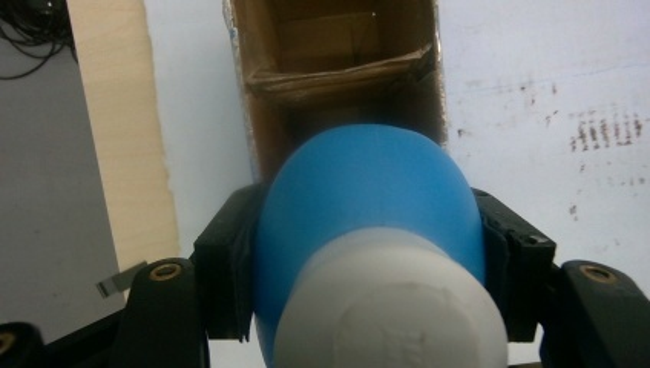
A string stretched from pixel (x=158, y=74) to pixel (x=356, y=187) would measure 34cm.
The depth of pixel (x=471, y=246) is 8cm.
Seen from the camera, of pixel (x=74, y=63) and pixel (x=158, y=74) the further one is pixel (x=74, y=63).
The camera is separated from pixel (x=144, y=255) by 38cm.
